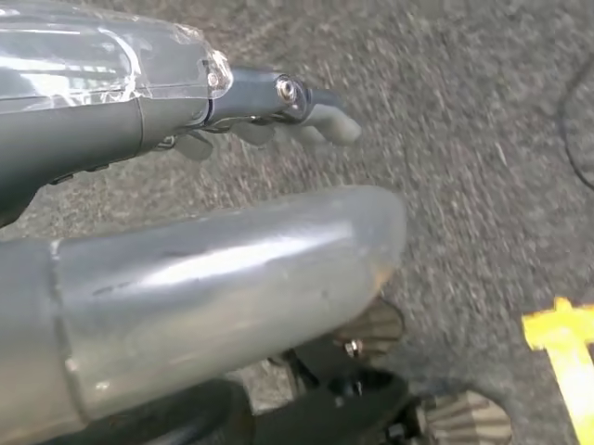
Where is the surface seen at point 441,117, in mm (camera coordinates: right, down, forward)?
(179, -132, 515)

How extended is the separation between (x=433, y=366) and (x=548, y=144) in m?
0.306

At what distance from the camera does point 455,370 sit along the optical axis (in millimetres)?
529

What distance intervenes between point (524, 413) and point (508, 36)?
45.6 centimetres

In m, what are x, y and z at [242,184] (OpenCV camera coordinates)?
(-0.083, -0.058, 0.597)

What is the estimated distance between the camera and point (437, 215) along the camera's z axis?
52.3cm

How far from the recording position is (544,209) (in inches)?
19.36

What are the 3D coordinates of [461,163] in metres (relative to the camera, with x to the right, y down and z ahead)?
(0.203, -0.073, 0.512)

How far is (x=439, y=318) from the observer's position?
0.530 meters

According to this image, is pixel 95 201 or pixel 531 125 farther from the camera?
pixel 95 201

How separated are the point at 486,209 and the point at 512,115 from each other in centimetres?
11.6

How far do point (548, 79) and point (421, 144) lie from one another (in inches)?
6.04

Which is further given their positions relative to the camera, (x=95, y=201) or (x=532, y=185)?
(x=95, y=201)

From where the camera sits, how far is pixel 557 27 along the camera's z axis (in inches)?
18.74

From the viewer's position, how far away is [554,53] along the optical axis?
0.478 m

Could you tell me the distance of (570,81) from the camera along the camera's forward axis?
0.476 metres

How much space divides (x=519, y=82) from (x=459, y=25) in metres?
0.099

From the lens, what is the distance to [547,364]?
0.501 meters

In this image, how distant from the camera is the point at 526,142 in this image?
0.492 metres

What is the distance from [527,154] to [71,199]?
71.6 centimetres
